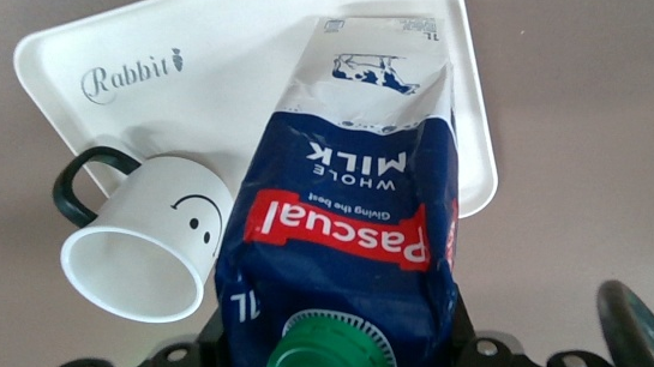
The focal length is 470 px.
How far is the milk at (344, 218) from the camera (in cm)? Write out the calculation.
True span ≈ 6.5 cm
Edge pixels: (230, 216), (457, 220)
Span in pixels = sqrt((457 - 230)^2 + (220 - 216)^2) = 227 px
Distance from the camera = focal length * true span / span in pixels = 470 * 6.5 / 227 = 13.5 cm
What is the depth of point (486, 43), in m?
0.303
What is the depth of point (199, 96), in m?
0.331
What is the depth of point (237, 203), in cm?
13.1
